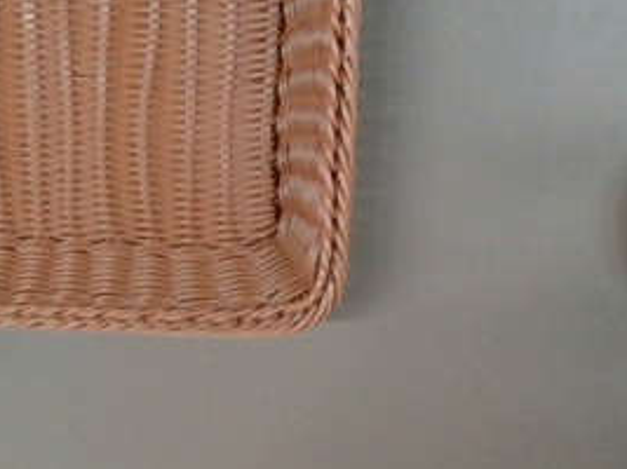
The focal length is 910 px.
Find the distance between the spot at <174, 144> and the camera. Roughly is fine. Answer in a sentence.
Answer: The estimated depth of the spot at <174, 144> from the camera is 513 mm.
What distance separates the spot at <475, 416> from the brown wicker basket at <339, 78>? Roughly is fine. Answer in a sentence.
Answer: The Euclidean distance from the spot at <475, 416> to the brown wicker basket at <339, 78> measures 230 mm.
Compute the depth of the brown wicker basket at <339, 78> in camera coordinates. Roughly is fine. Answer in a sentence.
Answer: The depth of the brown wicker basket at <339, 78> is 451 mm.
Need depth of the spot at <499, 322> from the camera. Roughly is fine. Answer in a sentence.
Answer: The estimated depth of the spot at <499, 322> from the camera is 542 mm.
Not the pixel distance, the real one: how far is the spot at <499, 322> from the spot at <50, 104>? Roughly is fine. Answer in a sentence.
Answer: The spot at <499, 322> and the spot at <50, 104> are 286 mm apart.
